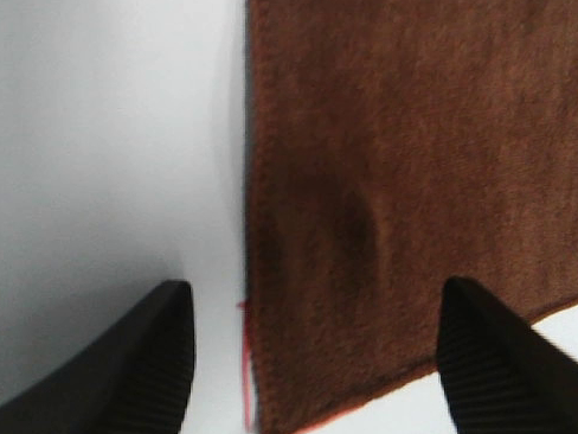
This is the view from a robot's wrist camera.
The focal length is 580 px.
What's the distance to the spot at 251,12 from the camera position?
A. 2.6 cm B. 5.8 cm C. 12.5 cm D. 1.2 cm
C

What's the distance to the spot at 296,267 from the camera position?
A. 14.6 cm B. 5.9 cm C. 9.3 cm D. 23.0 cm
A

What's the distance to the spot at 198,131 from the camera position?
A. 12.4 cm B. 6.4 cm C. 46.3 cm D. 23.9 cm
A

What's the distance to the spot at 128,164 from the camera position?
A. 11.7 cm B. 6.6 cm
A

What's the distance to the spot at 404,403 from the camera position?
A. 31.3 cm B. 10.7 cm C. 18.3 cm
C

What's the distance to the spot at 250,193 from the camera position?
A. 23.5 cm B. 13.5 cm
B

